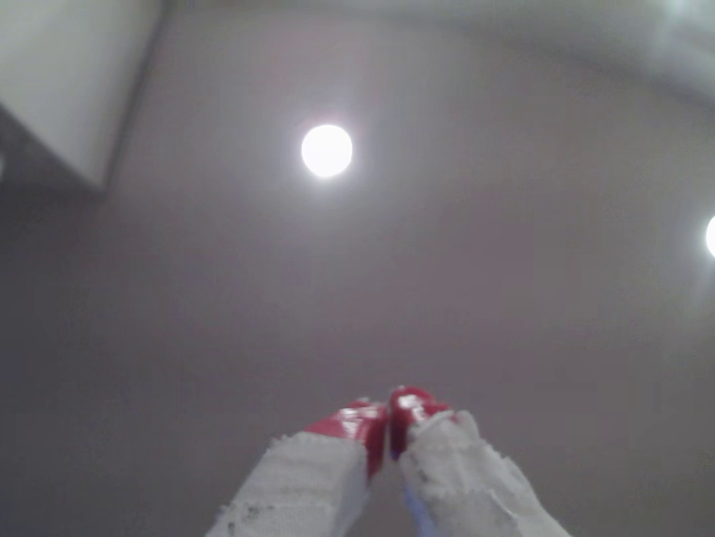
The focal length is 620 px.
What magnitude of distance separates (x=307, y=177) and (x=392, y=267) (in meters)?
0.14

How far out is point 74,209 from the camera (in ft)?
2.10

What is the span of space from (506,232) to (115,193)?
1.493ft

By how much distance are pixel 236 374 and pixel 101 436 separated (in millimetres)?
178

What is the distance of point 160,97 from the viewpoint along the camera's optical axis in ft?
2.15

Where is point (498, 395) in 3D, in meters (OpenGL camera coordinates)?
(0.164, -0.147, -0.684)

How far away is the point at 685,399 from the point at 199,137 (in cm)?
71.9

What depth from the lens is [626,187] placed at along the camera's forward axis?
74.0cm

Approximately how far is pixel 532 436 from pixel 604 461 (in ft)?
0.39

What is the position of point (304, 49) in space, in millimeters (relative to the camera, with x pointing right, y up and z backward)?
(-62, 262, -689)

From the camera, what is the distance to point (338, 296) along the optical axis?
0.68 meters

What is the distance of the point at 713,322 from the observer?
2.426ft

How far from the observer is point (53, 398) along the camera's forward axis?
62.1 cm

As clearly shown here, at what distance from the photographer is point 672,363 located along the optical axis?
721mm

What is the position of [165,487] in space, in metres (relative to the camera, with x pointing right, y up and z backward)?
(-0.215, -0.246, -0.624)

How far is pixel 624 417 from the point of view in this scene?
702mm

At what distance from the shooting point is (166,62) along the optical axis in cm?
65.6

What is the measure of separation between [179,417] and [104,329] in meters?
0.13
